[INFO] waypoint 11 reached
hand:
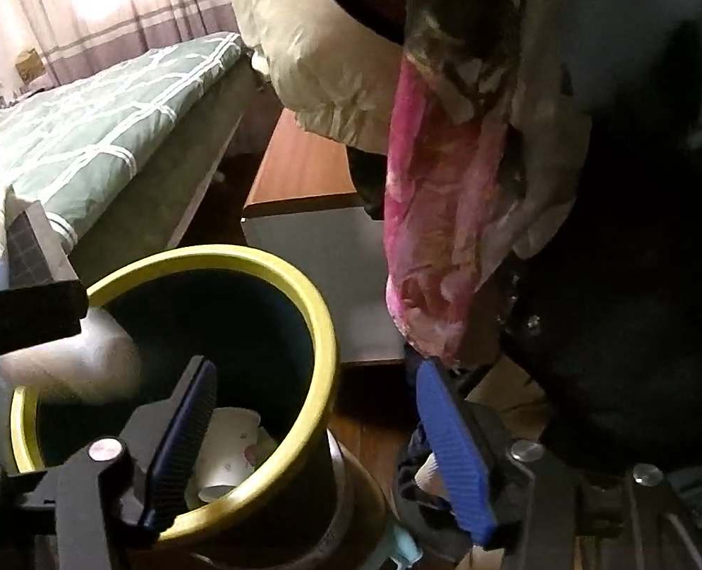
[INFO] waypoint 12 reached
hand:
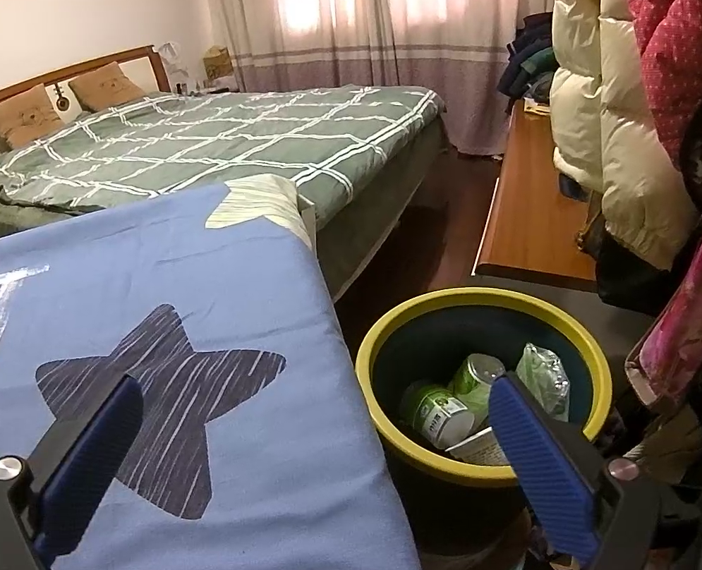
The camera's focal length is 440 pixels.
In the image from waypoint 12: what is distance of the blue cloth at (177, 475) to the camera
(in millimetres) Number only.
235
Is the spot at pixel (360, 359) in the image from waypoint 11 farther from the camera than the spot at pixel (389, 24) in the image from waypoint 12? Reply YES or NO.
NO
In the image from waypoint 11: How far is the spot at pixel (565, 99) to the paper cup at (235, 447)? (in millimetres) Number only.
367
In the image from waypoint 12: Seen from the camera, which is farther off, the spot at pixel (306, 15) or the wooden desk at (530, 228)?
spot at pixel (306, 15)
